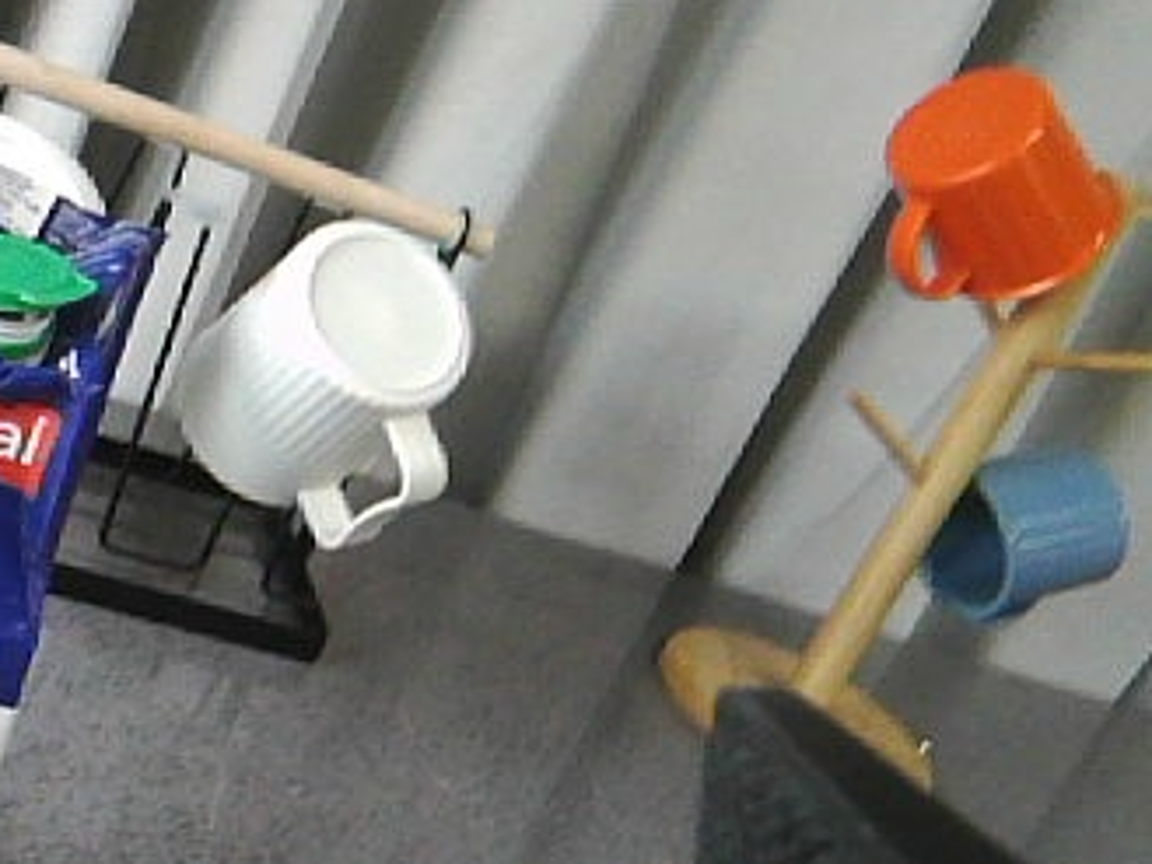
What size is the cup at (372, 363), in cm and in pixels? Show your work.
Real size ≈ 11.4 cm
Endpoints: (235, 490), (454, 288)
Size in the image = √((454 - 235)² + (490 - 288)²) = 298 px
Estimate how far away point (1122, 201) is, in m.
0.687
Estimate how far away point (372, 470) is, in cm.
63.1
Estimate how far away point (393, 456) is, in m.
0.616
